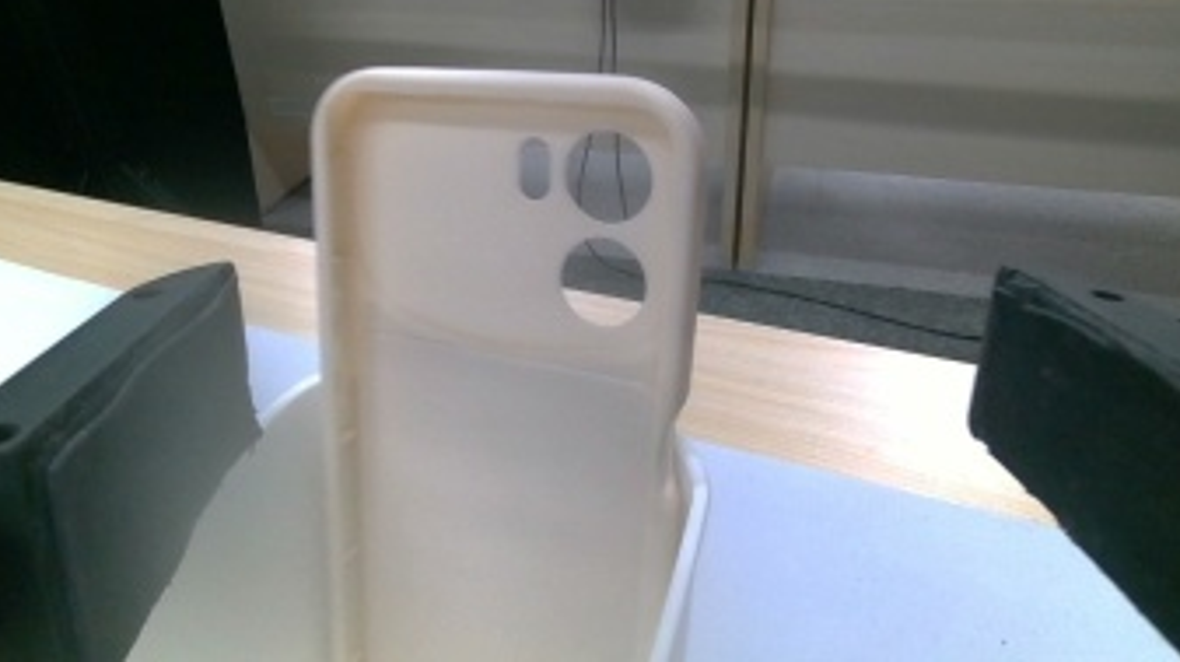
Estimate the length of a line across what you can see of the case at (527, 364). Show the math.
Real size ≈ 8.1 cm
Edges: (323, 364), (691, 364)
Size in pixels = 691 - 323 = 368 px
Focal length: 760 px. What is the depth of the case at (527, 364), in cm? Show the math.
Depth = focal length * real size / size in pixels = 760 * 8.1 / 368 = 16.7 cm
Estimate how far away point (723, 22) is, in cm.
127.9
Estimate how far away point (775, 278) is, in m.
1.55
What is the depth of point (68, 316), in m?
0.38
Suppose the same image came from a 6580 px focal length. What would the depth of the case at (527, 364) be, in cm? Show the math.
Depth = focal length * real size / size in pixels = 6580 * 8.1 / 368 = 144.8 cm
